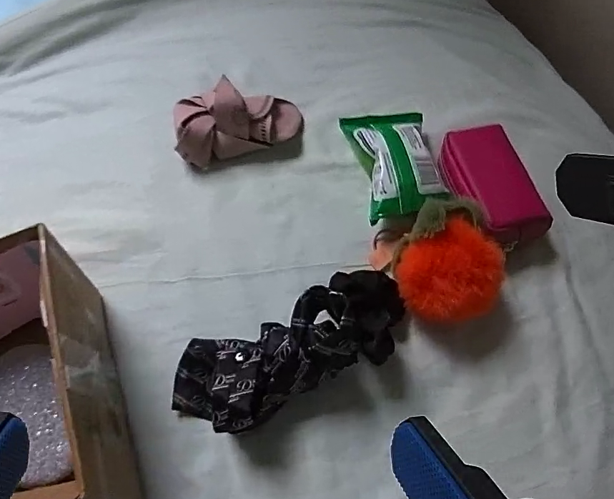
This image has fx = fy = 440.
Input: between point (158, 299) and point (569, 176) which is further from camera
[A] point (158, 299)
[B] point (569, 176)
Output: A
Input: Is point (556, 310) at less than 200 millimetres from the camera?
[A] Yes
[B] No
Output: B
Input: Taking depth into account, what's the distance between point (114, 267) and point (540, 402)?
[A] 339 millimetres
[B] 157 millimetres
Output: A
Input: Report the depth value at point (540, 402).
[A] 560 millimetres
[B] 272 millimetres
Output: B
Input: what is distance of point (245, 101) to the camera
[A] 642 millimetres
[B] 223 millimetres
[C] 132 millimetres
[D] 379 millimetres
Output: D
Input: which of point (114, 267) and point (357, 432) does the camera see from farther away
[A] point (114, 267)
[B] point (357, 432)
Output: A
